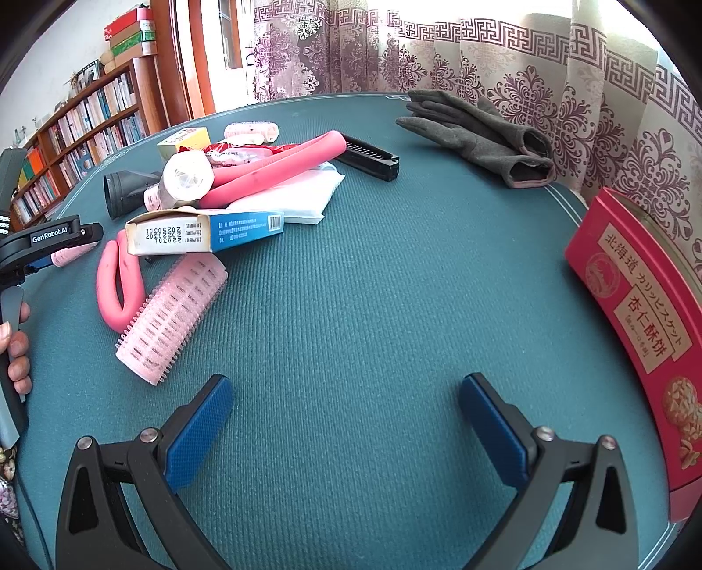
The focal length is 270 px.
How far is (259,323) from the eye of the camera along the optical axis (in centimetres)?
12.6

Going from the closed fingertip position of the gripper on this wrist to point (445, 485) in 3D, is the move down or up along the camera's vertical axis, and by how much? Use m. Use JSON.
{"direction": "down", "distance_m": 0.034}

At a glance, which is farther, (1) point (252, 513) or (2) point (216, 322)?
(2) point (216, 322)

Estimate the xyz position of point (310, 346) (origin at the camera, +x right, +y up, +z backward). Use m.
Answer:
(-0.016, -0.021, -0.119)

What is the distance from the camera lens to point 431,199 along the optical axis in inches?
7.47

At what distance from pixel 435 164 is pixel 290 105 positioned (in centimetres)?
32.7

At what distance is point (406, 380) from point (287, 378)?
50mm

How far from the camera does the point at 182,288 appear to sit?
0.362ft

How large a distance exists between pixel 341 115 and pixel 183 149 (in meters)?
0.254

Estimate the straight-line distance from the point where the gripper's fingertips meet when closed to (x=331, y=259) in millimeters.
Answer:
64

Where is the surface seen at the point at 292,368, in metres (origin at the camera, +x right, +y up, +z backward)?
(-0.023, -0.030, -0.112)

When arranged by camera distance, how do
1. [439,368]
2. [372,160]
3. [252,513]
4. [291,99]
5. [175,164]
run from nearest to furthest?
1. [252,513]
2. [439,368]
3. [175,164]
4. [372,160]
5. [291,99]

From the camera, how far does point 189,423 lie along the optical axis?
7.0cm

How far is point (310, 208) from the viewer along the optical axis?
6.36 inches

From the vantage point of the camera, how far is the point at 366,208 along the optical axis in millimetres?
182

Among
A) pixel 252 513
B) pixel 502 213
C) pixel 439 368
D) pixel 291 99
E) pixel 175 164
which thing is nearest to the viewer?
pixel 252 513

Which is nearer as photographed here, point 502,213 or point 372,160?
point 502,213

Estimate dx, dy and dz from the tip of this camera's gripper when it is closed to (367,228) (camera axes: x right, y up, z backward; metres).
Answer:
(0.013, 0.082, -0.039)

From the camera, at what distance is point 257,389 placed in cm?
10.6

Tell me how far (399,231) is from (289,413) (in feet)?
0.409

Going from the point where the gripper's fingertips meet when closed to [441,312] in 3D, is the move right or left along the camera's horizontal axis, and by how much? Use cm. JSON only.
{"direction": "right", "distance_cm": 4.7}

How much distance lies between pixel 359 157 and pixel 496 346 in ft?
0.607

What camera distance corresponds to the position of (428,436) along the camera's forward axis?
0.304 ft

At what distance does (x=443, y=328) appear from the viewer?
0.123m

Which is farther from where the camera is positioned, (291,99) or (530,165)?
(291,99)

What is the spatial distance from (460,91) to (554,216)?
355 millimetres

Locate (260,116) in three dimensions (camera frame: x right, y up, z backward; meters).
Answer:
(-0.141, 0.300, -0.352)
